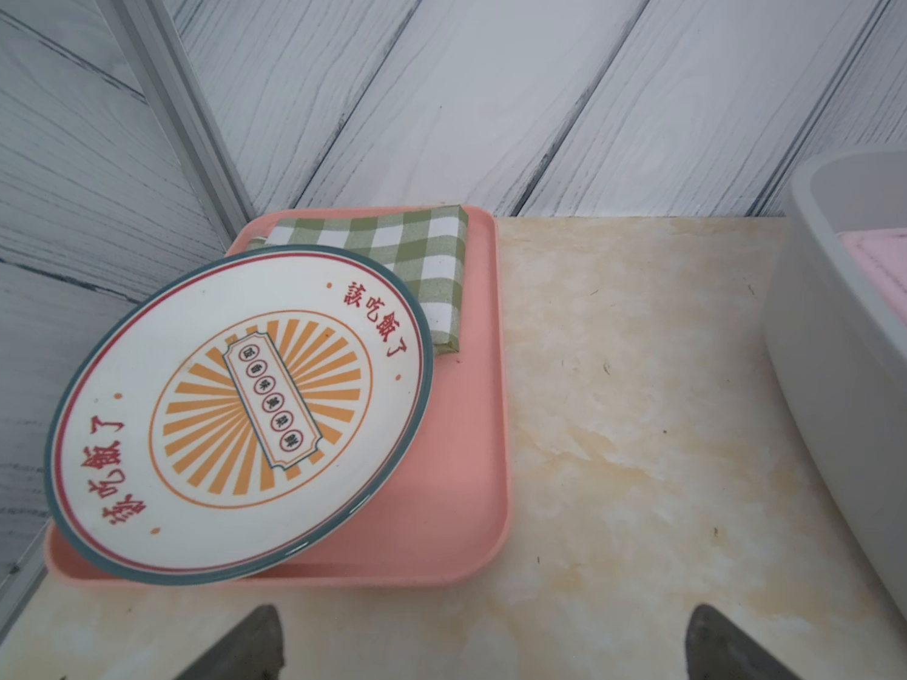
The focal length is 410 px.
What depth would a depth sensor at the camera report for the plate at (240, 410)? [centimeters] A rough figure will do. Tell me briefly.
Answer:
It's 23 centimetres away.
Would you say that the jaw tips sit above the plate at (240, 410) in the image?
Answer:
No.
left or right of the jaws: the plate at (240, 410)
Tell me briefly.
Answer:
Left, judging by the image.
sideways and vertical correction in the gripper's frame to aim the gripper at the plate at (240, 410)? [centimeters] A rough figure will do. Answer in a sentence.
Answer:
The gripper should go 13 centimetres to the left and 3 centimetres down.
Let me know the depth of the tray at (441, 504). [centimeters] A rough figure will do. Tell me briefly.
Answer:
20 centimetres or so.
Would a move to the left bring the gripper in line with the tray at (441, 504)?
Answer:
Yes
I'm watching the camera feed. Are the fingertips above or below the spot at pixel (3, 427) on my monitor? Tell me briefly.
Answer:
The fingertips appear below the spot at pixel (3, 427) in the image.
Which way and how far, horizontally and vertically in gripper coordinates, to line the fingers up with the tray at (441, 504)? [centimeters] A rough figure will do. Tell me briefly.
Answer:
You'd move 1 centimetre to the left and 6 centimetres down.
